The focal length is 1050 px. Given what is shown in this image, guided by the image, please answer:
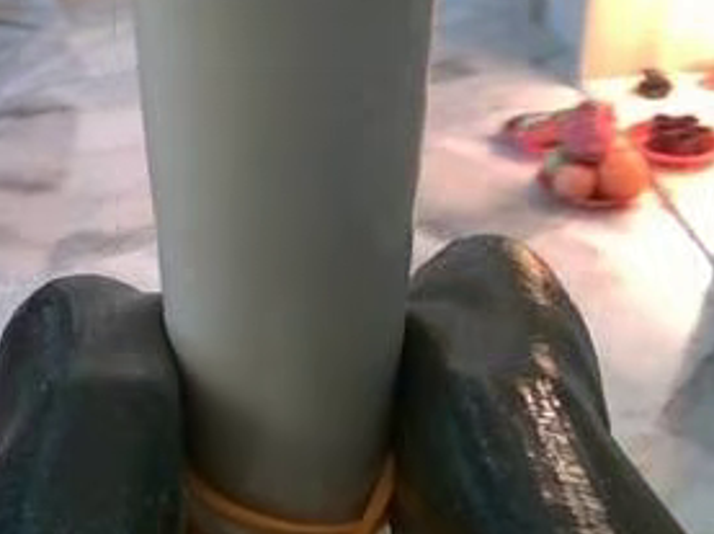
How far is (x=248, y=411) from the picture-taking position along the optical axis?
0.084m

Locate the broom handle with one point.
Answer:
[269,194]

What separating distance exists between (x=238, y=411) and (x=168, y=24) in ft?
0.104

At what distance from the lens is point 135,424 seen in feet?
0.241

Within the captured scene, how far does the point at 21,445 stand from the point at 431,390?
3.0 cm

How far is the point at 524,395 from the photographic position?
77 millimetres

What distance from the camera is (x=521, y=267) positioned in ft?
0.315

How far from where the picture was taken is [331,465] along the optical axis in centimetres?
8.8

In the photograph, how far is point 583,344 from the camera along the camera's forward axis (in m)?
0.089

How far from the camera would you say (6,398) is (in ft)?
0.284

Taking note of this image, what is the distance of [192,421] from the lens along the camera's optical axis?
0.286ft

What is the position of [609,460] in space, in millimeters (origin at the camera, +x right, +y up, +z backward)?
(16, -13, -73)

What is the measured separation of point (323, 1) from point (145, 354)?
0.032 meters

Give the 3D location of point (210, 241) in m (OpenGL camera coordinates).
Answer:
(-0.011, 0.002, -0.076)
